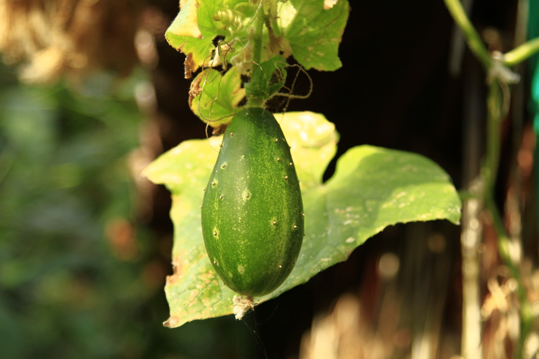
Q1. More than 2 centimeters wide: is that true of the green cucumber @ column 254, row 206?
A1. yes

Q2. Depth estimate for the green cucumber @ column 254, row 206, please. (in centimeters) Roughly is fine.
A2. approximately 32 centimeters

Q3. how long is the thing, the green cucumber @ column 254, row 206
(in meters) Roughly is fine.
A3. approximately 0.08 meters

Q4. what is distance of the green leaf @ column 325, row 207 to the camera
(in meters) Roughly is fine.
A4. approximately 0.42 meters

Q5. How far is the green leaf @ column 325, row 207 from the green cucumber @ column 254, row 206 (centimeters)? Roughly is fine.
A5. approximately 11 centimeters

